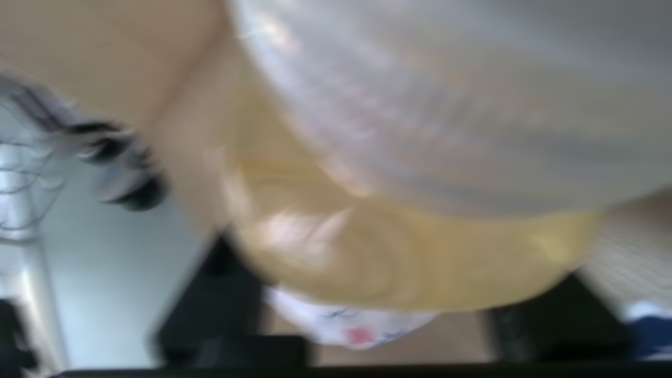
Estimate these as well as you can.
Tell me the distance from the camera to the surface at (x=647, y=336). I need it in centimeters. 15
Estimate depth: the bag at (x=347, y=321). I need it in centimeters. 22
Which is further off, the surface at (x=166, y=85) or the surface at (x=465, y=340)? surface at (x=166, y=85)
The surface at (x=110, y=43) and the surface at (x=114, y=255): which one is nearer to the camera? surface at (x=110, y=43)
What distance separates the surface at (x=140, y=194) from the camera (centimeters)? 143
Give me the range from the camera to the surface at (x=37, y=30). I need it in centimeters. 43
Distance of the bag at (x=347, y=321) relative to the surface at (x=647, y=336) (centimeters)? 15
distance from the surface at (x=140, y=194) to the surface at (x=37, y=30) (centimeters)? 111
